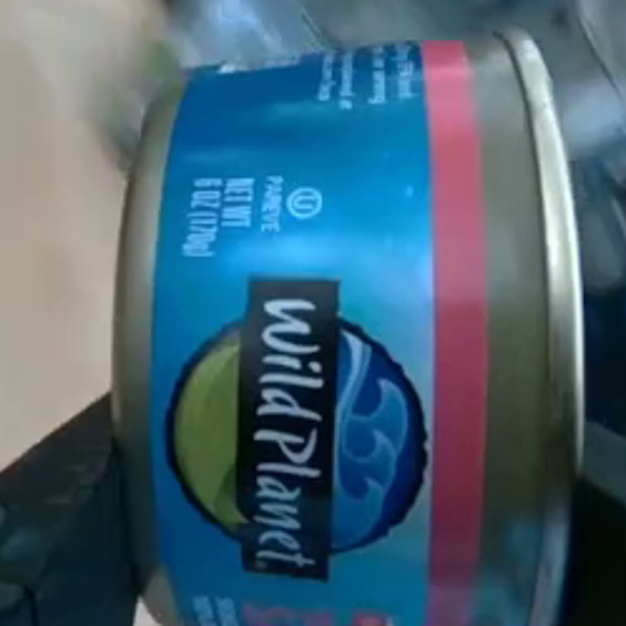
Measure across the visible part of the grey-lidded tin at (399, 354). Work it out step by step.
Real span ≈ 4.4 cm
Endpoints: (117, 345), (580, 360)
Apparent span = √((580 − 117)² + (360 − 345)²) = 463 px
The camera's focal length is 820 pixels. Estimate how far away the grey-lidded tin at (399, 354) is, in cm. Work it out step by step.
Distance from the camera = focal length × real span / apparent span = 820 × 4.4 / 463 = 7.8 cm
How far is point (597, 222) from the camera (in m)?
2.806
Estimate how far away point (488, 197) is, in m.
0.076
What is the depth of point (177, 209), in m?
0.083
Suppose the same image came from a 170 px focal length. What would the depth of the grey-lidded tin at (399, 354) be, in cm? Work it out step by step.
Distance from the camera = focal length × real span / apparent span = 170 × 4.4 / 463 = 1.6 cm
